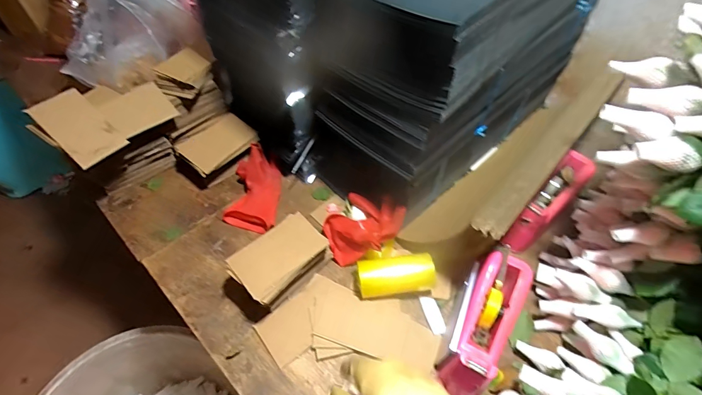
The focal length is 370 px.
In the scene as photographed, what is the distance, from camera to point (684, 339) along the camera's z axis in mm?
469

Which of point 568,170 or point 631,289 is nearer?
point 631,289

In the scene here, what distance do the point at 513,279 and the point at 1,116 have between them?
71.74 inches

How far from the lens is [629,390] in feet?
1.488

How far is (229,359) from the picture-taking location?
21.78 inches

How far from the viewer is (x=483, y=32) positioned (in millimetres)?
420

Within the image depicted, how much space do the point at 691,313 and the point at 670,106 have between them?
272mm

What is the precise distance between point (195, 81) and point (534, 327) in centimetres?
73.0

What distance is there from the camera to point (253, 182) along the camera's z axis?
710 millimetres

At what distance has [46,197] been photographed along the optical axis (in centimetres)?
170.4

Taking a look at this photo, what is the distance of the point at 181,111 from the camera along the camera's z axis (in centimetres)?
71.6

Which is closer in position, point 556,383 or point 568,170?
point 556,383

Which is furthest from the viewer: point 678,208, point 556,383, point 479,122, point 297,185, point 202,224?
point 297,185

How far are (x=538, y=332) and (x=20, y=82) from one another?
52.63 inches

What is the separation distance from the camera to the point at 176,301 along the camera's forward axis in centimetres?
60.4

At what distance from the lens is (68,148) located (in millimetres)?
610

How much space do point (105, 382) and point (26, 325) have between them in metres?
0.714

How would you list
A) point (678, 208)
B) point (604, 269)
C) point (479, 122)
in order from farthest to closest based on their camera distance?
point (479, 122), point (604, 269), point (678, 208)

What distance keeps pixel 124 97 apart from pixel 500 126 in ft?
2.360

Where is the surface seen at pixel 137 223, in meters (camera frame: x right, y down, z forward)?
(-0.405, 0.050, 0.702)

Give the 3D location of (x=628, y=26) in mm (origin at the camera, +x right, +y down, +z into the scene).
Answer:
(535, -329, 714)

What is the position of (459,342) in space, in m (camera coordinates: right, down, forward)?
(0.150, 0.200, 0.511)

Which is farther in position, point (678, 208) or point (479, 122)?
point (479, 122)
